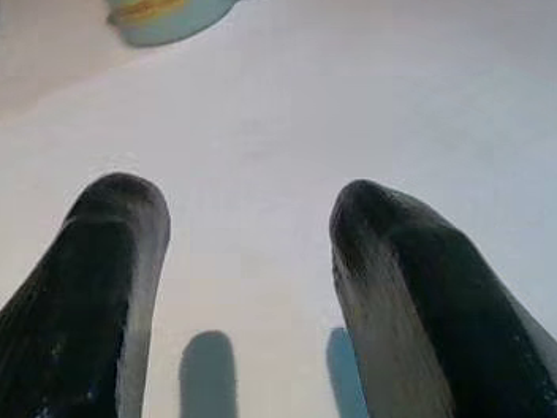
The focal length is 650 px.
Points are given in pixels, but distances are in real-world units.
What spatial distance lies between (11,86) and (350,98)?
24.4cm

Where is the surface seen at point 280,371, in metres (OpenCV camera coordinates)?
(0.000, 0.043, 0.179)

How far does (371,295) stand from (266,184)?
15.6 cm

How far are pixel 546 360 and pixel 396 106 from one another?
200 millimetres

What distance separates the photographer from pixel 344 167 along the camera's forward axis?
0.784 ft

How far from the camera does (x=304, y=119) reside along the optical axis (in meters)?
0.270

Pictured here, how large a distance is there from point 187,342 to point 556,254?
0.346ft

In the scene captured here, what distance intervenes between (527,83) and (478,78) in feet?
0.060

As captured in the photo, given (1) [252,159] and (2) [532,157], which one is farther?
(1) [252,159]

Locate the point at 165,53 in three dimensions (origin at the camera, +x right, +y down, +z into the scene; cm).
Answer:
(-6.6, -9.1, 36.8)

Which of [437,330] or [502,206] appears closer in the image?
[437,330]

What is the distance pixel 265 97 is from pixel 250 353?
143 mm

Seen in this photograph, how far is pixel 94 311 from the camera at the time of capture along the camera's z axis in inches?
2.62

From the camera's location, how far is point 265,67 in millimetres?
319

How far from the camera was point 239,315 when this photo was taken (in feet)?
0.648

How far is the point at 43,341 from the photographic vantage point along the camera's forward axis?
0.063 meters

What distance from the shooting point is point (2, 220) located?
0.274 metres

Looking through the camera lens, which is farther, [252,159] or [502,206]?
[252,159]

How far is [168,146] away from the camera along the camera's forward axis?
286mm

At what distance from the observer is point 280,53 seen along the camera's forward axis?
0.326m

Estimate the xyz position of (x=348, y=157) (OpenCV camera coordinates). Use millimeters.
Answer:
(26, -19, 242)

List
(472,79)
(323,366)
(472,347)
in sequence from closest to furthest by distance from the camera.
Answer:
(472,347)
(323,366)
(472,79)

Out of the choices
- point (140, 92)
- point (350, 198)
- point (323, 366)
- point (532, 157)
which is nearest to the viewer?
point (350, 198)
